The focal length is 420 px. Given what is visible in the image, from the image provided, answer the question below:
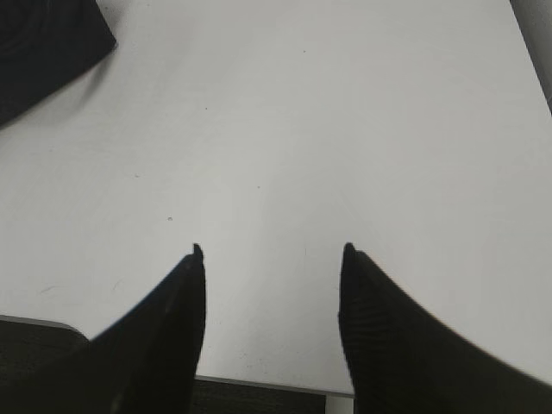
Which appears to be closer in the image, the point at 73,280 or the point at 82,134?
the point at 73,280

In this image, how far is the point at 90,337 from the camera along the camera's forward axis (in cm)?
31.8

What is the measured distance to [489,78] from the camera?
50.9cm

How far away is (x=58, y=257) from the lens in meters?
0.351

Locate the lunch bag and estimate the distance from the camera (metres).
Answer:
(43,43), 0.401 metres

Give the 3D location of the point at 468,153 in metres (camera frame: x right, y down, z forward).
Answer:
(0.197, -0.040, 0.441)

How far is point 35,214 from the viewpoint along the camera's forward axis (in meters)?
0.372

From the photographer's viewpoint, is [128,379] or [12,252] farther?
[12,252]

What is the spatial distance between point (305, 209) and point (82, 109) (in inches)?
10.11

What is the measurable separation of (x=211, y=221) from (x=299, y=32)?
293 mm

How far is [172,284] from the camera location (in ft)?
0.322

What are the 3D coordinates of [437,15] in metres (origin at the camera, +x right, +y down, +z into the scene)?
(0.216, -0.238, 0.577)

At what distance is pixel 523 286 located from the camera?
0.361 m

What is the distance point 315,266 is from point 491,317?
14.6 cm

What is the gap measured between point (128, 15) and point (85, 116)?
0.176m

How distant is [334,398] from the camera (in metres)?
0.321

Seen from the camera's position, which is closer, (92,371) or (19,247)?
(92,371)

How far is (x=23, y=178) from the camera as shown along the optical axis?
392 mm
